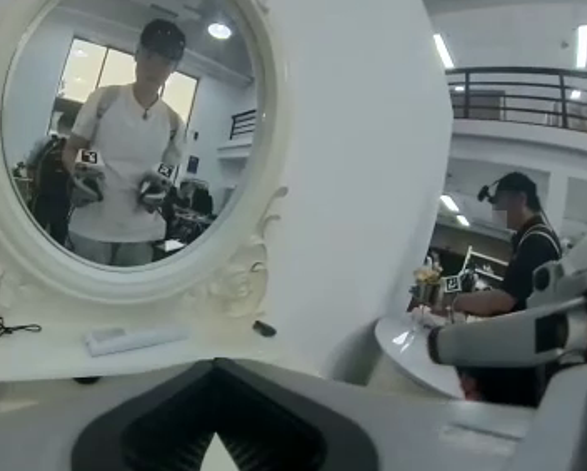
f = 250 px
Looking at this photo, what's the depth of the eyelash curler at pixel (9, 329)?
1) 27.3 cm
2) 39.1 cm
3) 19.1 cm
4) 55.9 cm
3)

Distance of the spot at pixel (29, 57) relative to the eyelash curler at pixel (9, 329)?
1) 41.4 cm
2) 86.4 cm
1)

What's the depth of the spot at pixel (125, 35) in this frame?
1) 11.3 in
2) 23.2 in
1)

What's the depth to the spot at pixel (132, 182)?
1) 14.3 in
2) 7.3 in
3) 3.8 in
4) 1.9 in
1)

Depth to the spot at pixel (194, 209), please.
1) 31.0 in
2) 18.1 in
2)

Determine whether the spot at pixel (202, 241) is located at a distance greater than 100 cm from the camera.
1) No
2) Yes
1)

